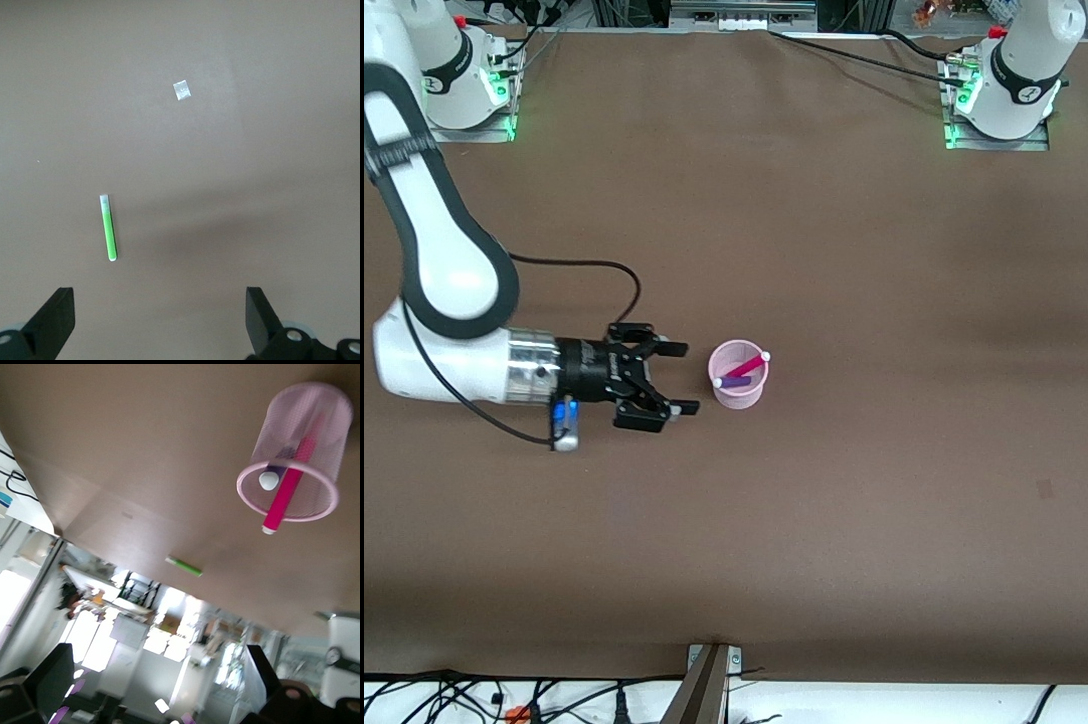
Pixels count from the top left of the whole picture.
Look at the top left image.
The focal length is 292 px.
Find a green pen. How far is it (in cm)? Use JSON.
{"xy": [108, 227], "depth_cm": 55.7}
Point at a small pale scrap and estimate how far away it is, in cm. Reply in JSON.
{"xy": [181, 90], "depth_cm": 51.3}
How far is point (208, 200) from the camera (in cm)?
54.3
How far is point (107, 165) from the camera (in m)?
0.545
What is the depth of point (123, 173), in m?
0.545
